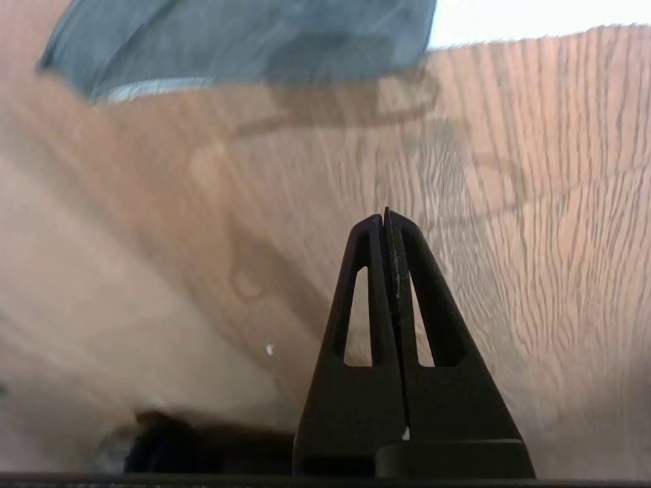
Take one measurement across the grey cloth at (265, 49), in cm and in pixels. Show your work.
Physical size ≈ 20.6 cm
Edge pixels: (45, 49), (425, 49)
Size in pixels = 425 − 45 = 380 px
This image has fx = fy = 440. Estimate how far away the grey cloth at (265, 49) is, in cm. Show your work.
Distance = focal length × physical size ÷ size in pixels = 440 × 20.6 ÷ 380 = 23.9 cm
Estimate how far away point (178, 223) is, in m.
0.321
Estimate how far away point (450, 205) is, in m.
0.314
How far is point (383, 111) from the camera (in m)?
0.267
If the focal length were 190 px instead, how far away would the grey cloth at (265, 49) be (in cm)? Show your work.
Distance = focal length × physical size ÷ size in pixels = 190 × 20.6 ÷ 380 = 10.3 cm
